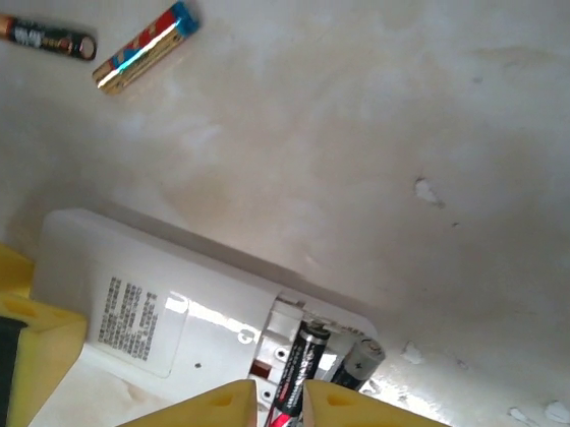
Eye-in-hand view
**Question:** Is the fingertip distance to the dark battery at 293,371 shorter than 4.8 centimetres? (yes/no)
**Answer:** Yes.

